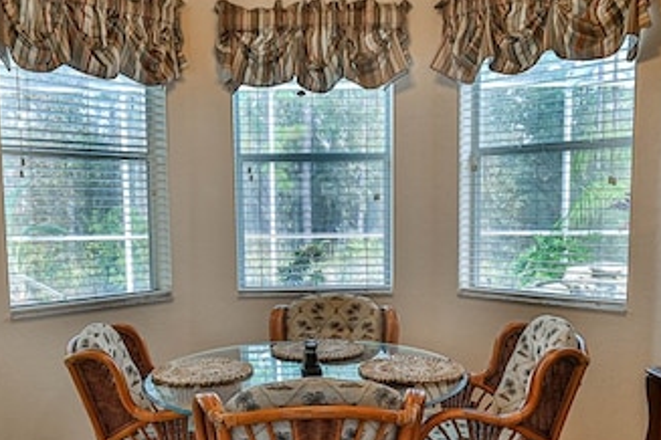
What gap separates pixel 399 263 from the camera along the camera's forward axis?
11.9ft

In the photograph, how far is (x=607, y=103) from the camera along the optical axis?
3.19 meters

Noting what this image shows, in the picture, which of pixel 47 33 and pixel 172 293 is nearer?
pixel 47 33

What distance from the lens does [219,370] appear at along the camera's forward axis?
8.04 feet

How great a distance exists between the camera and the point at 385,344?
3017 mm

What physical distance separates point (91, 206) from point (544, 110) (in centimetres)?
239

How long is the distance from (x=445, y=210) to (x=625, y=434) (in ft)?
4.74

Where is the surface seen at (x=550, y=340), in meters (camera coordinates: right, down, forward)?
(0.83, 0.46, 2.43)

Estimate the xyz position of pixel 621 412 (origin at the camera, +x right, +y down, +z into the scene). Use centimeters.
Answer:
(141, 95, 309)

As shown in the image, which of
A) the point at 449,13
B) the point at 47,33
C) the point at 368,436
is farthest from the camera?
the point at 449,13

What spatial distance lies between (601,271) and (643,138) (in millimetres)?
652

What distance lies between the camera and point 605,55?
299 cm

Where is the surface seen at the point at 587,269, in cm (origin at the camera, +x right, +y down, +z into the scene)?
(128, 26, 324)

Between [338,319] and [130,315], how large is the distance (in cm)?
113

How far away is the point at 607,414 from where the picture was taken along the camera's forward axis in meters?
3.16

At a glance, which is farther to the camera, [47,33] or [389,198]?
[389,198]

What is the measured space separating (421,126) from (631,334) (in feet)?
4.97

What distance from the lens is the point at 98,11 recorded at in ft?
10.1

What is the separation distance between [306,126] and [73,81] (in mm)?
1259

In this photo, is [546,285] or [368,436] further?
[546,285]

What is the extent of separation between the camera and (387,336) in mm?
3210

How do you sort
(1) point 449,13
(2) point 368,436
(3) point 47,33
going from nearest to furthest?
(2) point 368,436 → (3) point 47,33 → (1) point 449,13

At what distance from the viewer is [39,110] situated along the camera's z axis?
3.11 metres
